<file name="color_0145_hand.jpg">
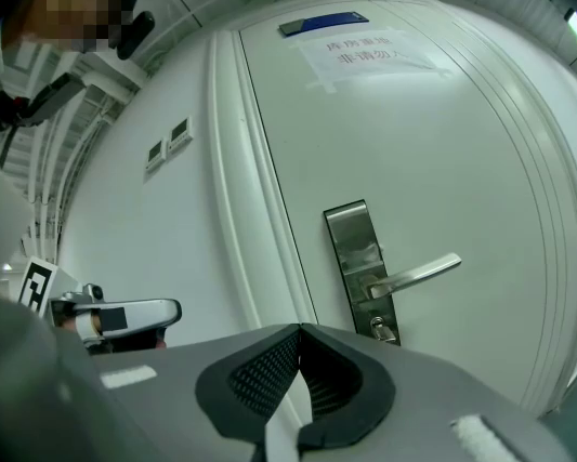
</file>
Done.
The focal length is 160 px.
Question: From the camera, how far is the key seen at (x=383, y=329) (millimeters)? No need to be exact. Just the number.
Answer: 206

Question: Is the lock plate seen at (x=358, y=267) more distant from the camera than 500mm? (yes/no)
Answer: No.

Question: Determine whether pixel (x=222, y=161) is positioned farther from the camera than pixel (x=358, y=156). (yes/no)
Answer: Yes.

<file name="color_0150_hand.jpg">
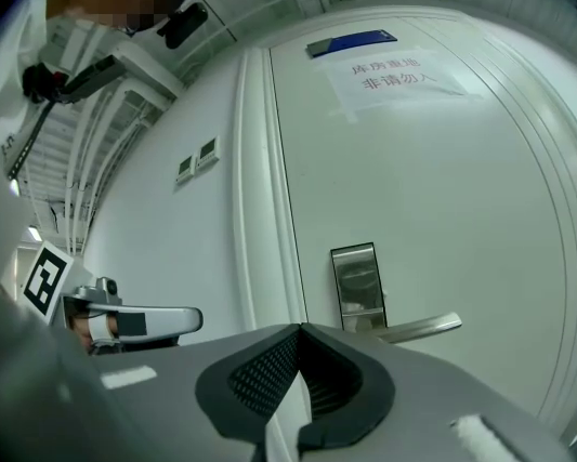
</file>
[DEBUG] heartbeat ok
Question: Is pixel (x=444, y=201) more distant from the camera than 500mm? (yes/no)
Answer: No.

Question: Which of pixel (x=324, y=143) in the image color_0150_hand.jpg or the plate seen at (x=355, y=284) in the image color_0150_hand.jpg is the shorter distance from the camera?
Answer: plate seen at (x=355, y=284) in the image color_0150_hand.jpg

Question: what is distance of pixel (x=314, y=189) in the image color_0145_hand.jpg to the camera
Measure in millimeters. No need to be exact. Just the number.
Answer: 271

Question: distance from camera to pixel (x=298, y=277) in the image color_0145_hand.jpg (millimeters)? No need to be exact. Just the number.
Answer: 260

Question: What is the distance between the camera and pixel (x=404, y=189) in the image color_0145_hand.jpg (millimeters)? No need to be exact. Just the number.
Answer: 227

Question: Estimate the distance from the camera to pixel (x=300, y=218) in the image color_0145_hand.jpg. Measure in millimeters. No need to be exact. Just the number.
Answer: 272

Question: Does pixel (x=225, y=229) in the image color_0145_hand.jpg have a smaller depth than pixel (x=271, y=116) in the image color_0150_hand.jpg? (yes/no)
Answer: Yes.

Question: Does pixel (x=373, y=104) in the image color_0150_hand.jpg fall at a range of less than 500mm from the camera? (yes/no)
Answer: Yes.

